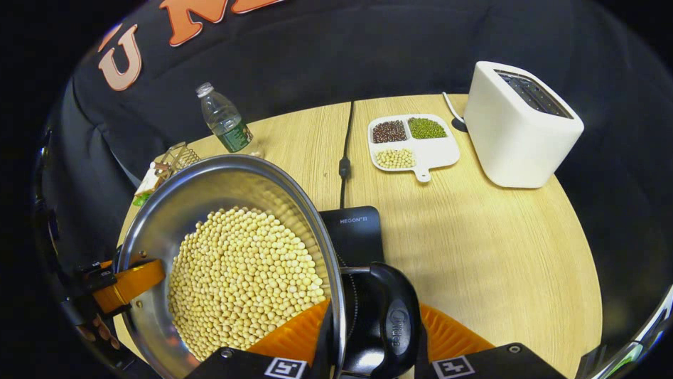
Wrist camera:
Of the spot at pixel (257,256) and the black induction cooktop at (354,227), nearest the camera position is the spot at pixel (257,256).
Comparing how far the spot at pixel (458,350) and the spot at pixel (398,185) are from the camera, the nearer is the spot at pixel (458,350).
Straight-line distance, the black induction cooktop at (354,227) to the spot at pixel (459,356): 7.8 inches.
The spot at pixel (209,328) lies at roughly 6.5 inches from the camera.
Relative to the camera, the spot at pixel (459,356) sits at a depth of 2.2 inches.
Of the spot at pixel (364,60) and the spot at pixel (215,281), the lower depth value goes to the spot at pixel (215,281).
